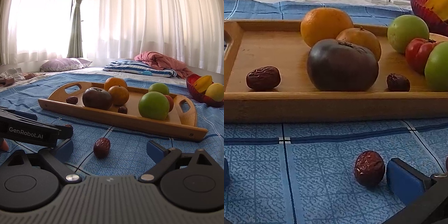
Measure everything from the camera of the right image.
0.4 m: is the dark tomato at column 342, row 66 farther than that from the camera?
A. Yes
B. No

B

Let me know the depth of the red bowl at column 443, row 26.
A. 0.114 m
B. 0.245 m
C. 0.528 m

C

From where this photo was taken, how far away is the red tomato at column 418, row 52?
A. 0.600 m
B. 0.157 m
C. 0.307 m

C

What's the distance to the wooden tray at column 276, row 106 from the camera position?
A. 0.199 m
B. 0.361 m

A

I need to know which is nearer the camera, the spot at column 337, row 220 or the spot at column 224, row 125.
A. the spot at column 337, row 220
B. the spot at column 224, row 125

A

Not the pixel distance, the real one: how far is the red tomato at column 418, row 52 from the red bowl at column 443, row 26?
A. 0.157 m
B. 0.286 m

B

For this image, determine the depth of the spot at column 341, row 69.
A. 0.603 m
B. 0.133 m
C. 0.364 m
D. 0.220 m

D

